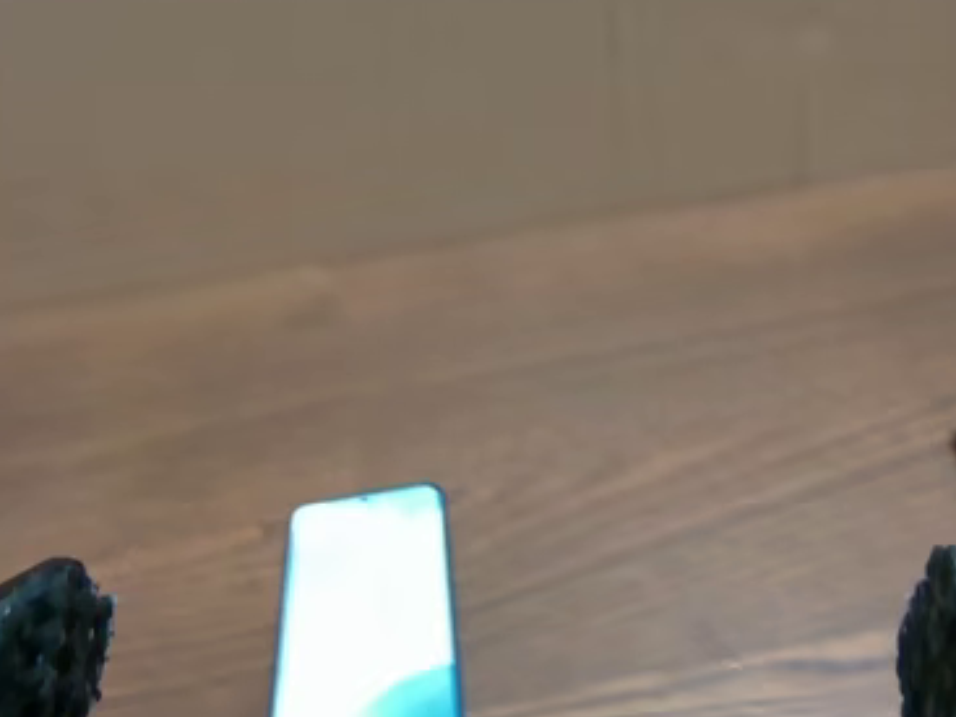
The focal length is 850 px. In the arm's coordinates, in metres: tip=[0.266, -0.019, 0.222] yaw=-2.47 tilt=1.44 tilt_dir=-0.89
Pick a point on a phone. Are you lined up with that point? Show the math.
Phone: at (365, 705)
Spot straight below the gripper: below the picture
Gap right in the picture ≈ -0.076 m
Gap up in the picture ≈ 0.126 m
Picture right, in the arm's axes = (cos(yaw), sin(yaw)) = (cos(-2.47), sin(-2.47)) = (-0.783, -0.622)
Picture up, in the arm's axes = (-sin(yaw), cos(yaw)) = (0.622, -0.783)
Move = gap right × picture right + gap up × picture up = -0.076 × (-0.783, -0.622) + 0.126 × (0.622, -0.783) = (0.138, -0.051) m
Target = tip + move = (0.266, -0.019) + (0.138, -0.051) = (0.404, -0.070) m
Length of the move = √(0.138² + (-0.051)²) = 0.147 m
Lined up (within 0.02 m)? 0.147 ≥ 0.02, so no
